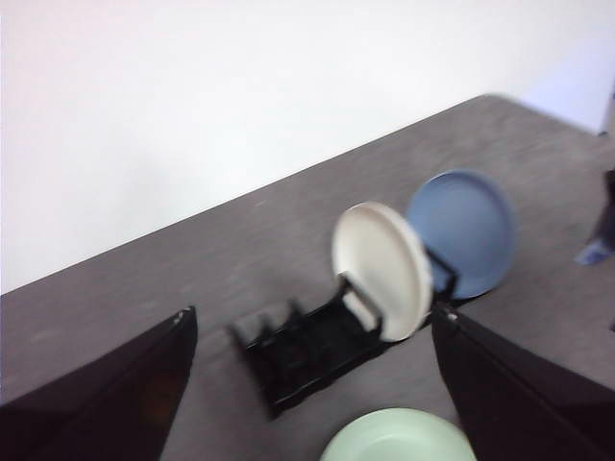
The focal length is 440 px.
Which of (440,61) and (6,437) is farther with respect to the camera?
(440,61)

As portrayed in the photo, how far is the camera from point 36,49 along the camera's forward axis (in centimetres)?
64.8

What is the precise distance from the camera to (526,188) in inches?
34.48

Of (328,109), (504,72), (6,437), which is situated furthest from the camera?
(504,72)

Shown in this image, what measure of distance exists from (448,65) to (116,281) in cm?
89.7

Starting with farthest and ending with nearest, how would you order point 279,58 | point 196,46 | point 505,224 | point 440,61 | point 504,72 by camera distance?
1. point 504,72
2. point 440,61
3. point 279,58
4. point 196,46
5. point 505,224

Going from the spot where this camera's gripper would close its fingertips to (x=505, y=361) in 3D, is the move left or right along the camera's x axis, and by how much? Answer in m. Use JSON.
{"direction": "right", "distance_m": 0.041}

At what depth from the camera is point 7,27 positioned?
0.615 meters

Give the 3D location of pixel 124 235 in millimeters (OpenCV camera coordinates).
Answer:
(-390, 9, 898)

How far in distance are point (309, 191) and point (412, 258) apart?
0.440 m

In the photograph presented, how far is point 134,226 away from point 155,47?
1.169 ft

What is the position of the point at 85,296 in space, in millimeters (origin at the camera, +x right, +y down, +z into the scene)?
(-421, 119, 804)

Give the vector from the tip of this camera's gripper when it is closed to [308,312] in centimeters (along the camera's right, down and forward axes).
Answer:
(-0.9, 10.3, 56.3)

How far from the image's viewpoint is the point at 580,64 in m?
1.331

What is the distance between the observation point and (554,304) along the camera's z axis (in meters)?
0.668

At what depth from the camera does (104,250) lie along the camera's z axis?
892mm

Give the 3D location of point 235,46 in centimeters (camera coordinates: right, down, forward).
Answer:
(-14.2, -33.3, 78.9)

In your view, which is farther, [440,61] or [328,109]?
[440,61]

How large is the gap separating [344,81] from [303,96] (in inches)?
4.06

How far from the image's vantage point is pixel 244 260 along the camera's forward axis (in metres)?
0.823

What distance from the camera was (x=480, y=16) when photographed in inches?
40.81

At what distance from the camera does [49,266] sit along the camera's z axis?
856 mm

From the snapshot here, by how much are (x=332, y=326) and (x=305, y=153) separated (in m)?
0.467

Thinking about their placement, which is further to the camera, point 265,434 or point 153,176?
point 153,176

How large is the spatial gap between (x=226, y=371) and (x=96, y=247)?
16.54 inches

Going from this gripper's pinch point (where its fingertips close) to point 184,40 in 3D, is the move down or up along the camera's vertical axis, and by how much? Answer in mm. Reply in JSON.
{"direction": "up", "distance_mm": 349}

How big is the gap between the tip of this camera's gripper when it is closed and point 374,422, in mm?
475
